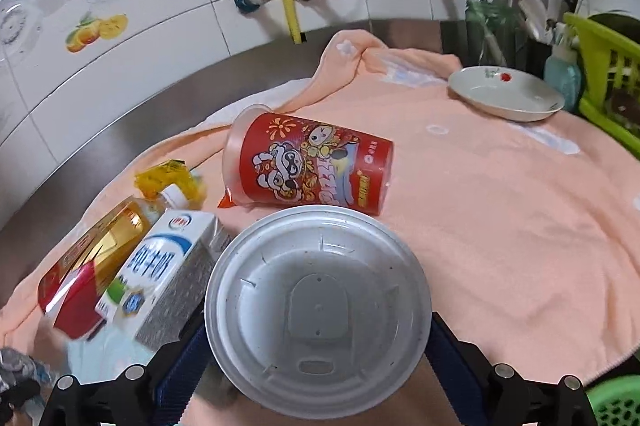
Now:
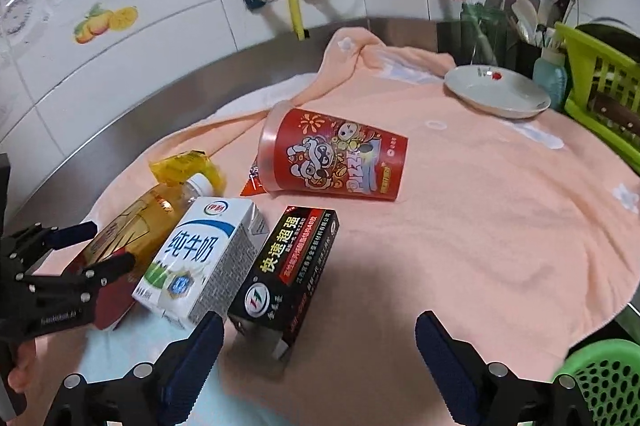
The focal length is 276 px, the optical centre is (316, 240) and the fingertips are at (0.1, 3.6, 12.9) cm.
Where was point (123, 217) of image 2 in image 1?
[96, 228]
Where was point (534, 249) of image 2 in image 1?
[543, 272]
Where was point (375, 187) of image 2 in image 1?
[351, 199]
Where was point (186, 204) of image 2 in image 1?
[156, 217]
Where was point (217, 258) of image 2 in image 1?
[169, 277]
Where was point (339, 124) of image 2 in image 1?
[312, 127]
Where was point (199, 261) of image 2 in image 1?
[153, 279]
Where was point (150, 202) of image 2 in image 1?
[119, 214]
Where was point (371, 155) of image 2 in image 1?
[345, 162]
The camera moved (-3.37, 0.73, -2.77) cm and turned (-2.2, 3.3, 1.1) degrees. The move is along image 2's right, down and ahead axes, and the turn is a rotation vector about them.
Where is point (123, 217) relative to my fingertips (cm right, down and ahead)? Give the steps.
Same point in image 1: (96, 228)
Lens distortion: too large to triangulate
Depth by eye ~ 20.2 cm
Right of the camera ~ -17.2 cm
Down from the camera ~ -2.1 cm
From the fingertips = (right, down, depth) - fingertips = (-17.2, -2.1, 20.2) - (0.1, 3.6, 12.9) = (-17.3, -5.7, 7.3) cm
Between the fingers? no
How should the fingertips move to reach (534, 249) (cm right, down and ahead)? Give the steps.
Same point in image 1: (543, 272)
Lens distortion: too large to triangulate
Depth by eye ~ 17.3 cm
Right of the camera ~ 17.7 cm
Down from the camera ~ 0.7 cm
From the fingertips = (right, down, depth) - fingertips = (17.7, 0.7, 17.3) - (0.1, 3.6, 12.9) = (17.6, -2.9, 4.4) cm
Between the fingers? no
